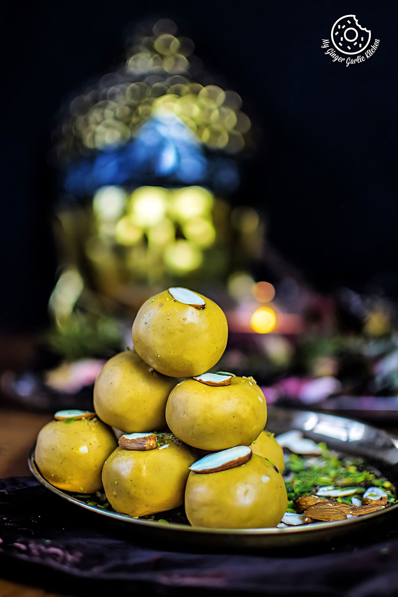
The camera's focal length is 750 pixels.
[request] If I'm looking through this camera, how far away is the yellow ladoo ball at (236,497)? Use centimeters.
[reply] 26.3
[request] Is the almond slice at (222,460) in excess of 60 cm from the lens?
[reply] No.
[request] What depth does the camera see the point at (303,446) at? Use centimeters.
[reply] 35.4
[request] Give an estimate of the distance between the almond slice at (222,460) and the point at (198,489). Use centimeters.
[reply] 1.4
